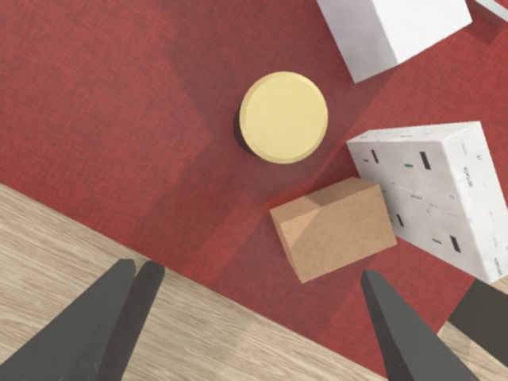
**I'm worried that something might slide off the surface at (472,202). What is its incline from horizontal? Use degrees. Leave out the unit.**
0

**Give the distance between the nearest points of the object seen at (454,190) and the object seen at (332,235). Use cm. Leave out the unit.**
0.9

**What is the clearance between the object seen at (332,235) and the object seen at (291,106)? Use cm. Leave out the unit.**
5.9

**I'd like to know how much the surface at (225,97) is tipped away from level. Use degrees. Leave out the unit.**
0

